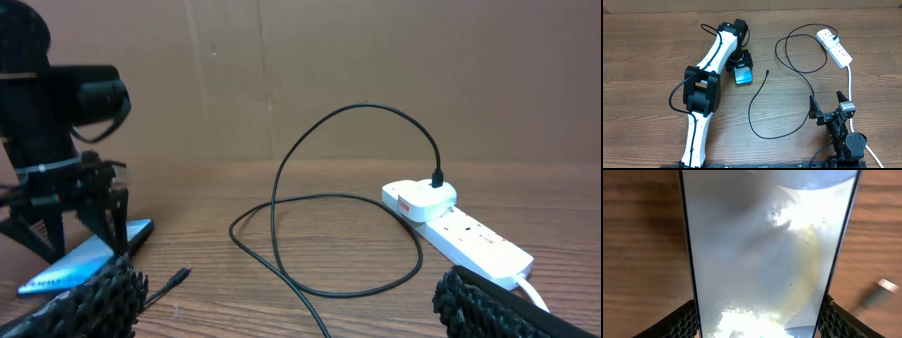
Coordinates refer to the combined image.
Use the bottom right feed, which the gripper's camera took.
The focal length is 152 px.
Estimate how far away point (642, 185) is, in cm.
7.4
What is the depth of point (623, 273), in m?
0.102
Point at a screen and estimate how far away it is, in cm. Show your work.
Pixel: (766, 254)
Endpoints: (689, 254), (838, 254)
Apparent size = 838 − 689 = 149 px
Real size ≈ 7.3 cm
Depth = focal length × real size ÷ apparent size = 152 × 7.3 ÷ 149 = 7.4 cm
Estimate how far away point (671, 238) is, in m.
0.091
